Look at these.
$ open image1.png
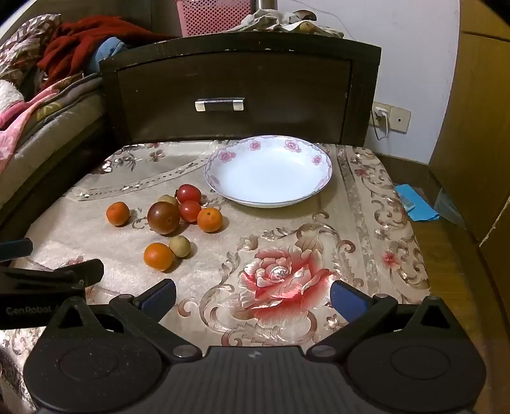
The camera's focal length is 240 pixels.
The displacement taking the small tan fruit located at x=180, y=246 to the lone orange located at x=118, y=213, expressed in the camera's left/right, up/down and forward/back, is 10.6 centimetres to the left, 4.0 centimetres up and 3.4 centimetres forward.
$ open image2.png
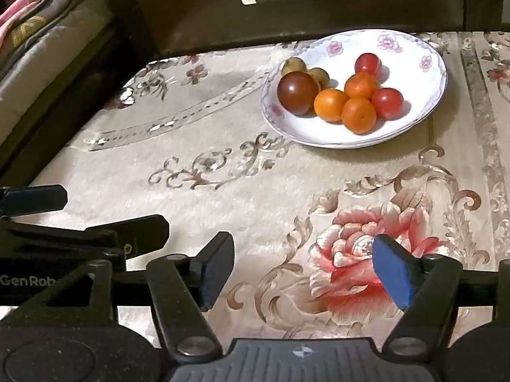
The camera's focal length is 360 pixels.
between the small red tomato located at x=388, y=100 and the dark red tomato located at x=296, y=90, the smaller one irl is the small red tomato.
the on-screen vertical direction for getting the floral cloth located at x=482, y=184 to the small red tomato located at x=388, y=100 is up
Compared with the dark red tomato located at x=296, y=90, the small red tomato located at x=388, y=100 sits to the right in the photo.
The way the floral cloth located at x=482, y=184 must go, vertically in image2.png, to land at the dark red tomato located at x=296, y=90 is up.
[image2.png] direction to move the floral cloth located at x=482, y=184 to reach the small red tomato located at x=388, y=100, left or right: left
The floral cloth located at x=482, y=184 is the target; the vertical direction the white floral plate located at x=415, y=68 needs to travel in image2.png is down.
